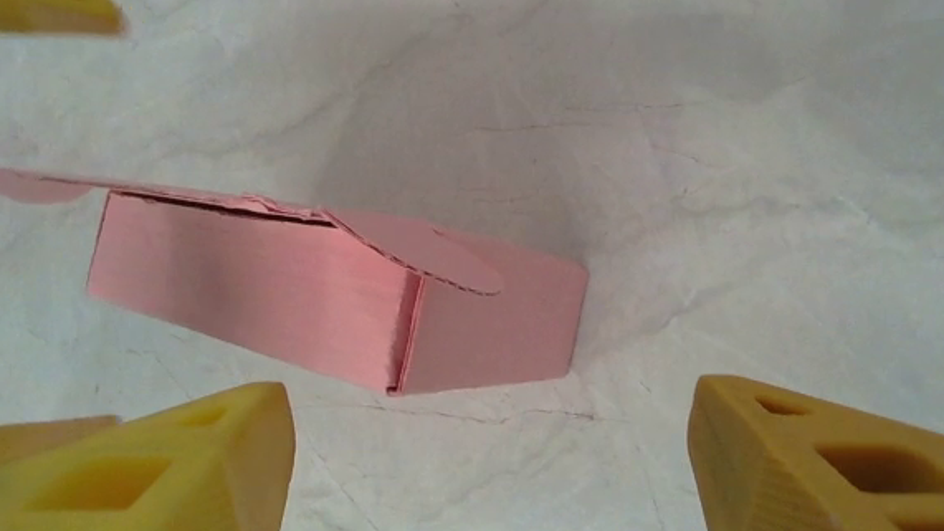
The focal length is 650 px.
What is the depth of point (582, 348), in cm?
24.2
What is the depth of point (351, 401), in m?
0.290
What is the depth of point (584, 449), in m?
0.233
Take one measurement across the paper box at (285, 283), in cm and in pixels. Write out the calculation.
Physical span ≈ 17.8 cm
Edge pixels: (96, 245), (574, 341)
Span in pixels = √((574 − 96)² + (341 − 245)²) = 488 px
